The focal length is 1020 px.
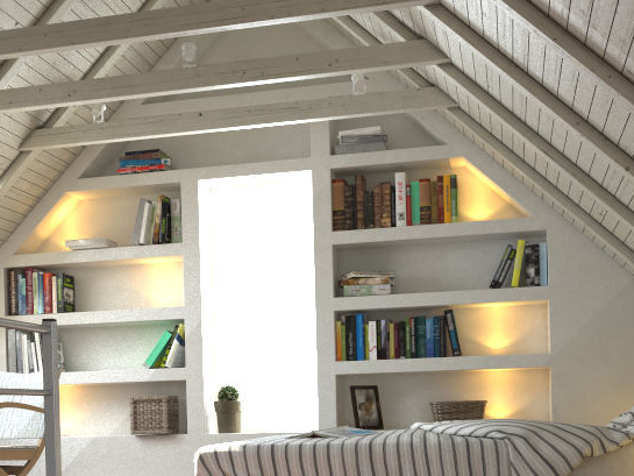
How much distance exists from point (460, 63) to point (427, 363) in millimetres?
1607

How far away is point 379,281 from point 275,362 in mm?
809

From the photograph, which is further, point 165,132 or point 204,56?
point 204,56

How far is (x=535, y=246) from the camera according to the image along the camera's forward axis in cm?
509

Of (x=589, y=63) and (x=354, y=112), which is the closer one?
(x=589, y=63)

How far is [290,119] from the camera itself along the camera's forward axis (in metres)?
4.82

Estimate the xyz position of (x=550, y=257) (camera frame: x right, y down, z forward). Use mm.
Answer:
(1110, 104, 5038)

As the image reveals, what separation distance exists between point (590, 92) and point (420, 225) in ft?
6.82

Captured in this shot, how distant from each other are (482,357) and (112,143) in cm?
227

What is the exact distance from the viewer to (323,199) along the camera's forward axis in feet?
17.4

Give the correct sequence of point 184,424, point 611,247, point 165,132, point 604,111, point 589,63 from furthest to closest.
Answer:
point 184,424
point 165,132
point 611,247
point 604,111
point 589,63

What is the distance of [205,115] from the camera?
4.91 m

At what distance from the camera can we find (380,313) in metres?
5.35

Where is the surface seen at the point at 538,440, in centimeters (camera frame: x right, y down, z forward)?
(67, 61, 310)

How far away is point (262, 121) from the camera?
15.9 feet

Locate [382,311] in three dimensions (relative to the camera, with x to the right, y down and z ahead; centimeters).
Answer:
(33, 38, 530)

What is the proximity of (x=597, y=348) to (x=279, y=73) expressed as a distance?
2002mm

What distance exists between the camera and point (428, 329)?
202 inches

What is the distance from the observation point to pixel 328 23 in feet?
17.8

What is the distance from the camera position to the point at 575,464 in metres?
3.01

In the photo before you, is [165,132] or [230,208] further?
[230,208]

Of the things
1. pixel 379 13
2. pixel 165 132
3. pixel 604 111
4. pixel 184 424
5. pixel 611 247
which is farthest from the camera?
pixel 184 424

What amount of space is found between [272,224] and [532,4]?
2.96 m
